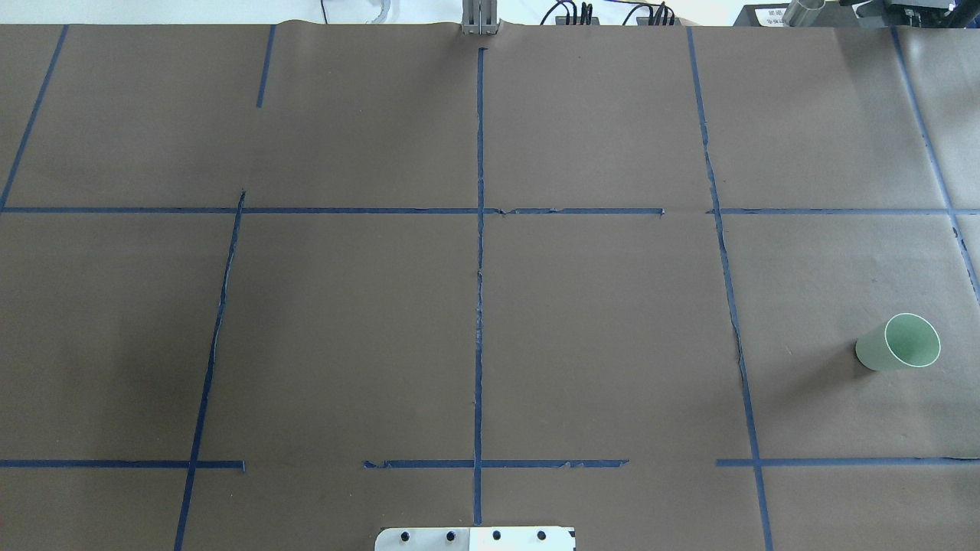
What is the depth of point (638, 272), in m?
0.863
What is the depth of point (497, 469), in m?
0.757
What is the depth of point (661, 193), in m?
0.912
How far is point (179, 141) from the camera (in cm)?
94.1
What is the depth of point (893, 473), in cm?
75.9
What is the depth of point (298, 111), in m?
0.967
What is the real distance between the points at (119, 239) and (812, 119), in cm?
122.3
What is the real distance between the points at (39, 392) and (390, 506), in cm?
54.8
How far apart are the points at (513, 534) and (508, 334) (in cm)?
28.0
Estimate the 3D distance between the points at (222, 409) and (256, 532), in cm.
17.9
